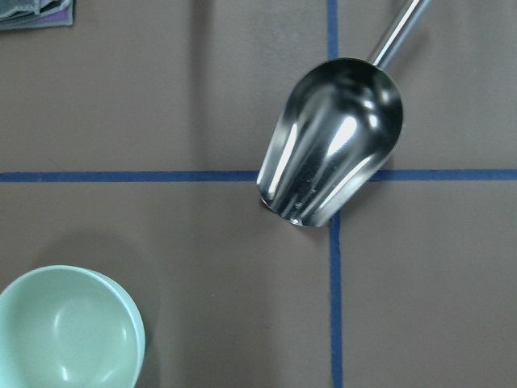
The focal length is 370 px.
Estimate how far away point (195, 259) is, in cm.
35.4
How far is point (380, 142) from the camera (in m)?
0.31
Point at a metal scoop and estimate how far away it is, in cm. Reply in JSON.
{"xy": [336, 132], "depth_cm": 32.3}
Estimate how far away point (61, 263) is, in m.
0.37
